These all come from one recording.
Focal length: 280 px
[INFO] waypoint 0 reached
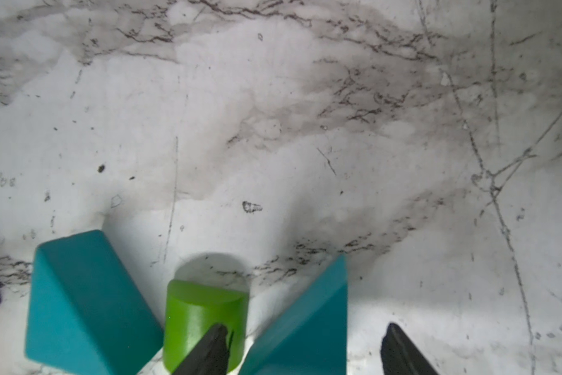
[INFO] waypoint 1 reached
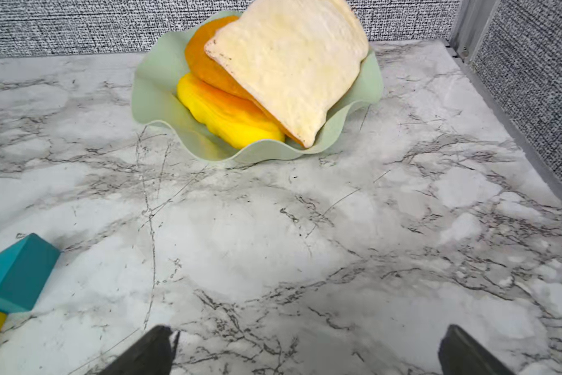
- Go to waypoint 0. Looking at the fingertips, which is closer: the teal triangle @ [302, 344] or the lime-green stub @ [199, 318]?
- the teal triangle
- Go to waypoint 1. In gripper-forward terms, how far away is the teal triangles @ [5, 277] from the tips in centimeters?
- around 6.9cm
